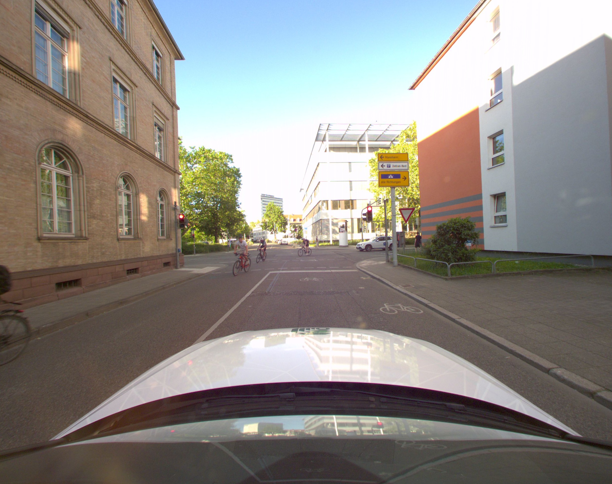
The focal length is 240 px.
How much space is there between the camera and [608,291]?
510cm

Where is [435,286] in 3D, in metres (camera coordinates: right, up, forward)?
(3.76, -1.27, 6.85)

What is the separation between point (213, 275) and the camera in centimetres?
1187

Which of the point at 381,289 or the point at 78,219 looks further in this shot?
the point at 78,219

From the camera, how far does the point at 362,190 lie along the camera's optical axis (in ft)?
156

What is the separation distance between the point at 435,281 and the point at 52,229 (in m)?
11.9

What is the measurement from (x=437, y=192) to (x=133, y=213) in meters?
17.0

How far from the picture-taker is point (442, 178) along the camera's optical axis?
1460 cm

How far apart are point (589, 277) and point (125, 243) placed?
51.8 feet

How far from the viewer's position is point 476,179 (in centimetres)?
1200

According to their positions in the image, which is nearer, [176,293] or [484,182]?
[176,293]

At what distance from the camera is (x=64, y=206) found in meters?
7.52

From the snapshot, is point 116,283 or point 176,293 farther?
point 116,283

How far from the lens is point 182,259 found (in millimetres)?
15015

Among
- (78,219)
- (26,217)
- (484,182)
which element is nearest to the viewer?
(26,217)

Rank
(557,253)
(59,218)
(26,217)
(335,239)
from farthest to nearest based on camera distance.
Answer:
(335,239), (557,253), (59,218), (26,217)

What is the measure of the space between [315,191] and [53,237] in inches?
1997

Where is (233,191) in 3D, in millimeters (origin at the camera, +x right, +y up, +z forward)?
(-10324, 7123, 33869)

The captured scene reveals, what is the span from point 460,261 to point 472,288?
279 centimetres

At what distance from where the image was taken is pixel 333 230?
4732 cm

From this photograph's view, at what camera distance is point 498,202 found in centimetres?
1127

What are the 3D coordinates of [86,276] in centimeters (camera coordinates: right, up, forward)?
(-720, -110, 781)

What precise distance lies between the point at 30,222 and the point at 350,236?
4440cm
